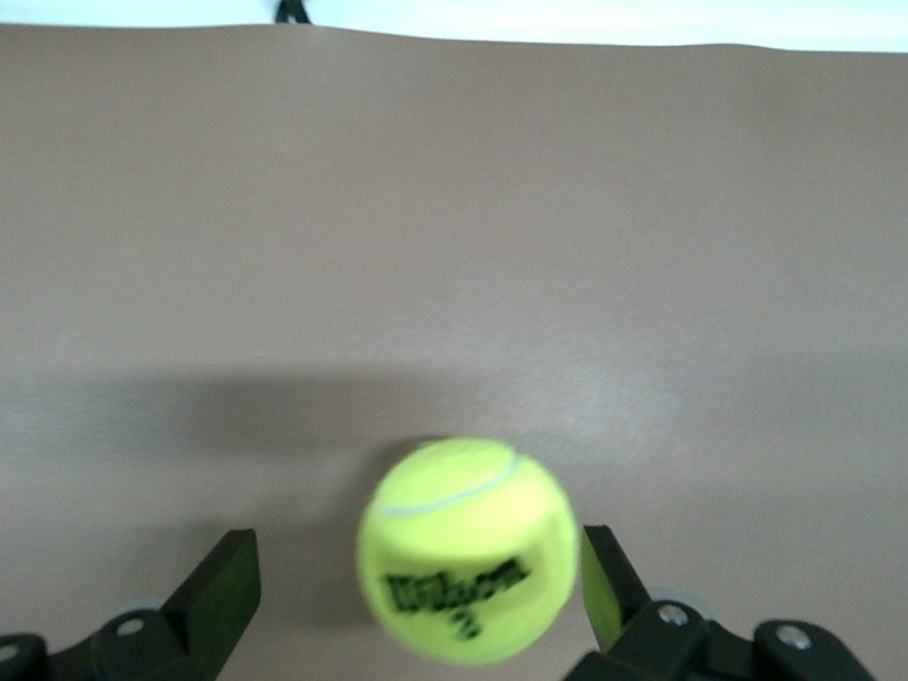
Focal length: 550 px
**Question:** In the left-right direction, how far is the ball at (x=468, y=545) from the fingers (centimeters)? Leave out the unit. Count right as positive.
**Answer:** +1.4

